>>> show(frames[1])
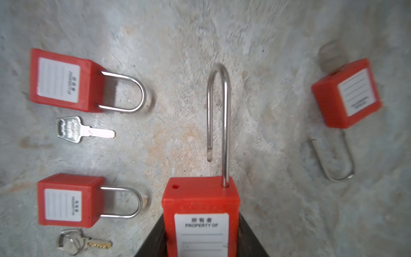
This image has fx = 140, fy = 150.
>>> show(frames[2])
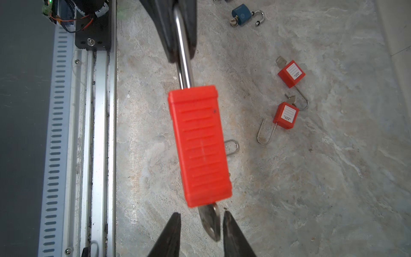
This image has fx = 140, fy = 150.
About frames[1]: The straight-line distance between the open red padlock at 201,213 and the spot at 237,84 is 11.7 centimetres.
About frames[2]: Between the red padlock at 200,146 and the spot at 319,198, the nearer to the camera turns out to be the red padlock at 200,146.
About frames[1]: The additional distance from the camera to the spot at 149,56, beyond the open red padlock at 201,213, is 6.7 centimetres.
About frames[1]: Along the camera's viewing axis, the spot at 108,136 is 14.1 centimetres out.
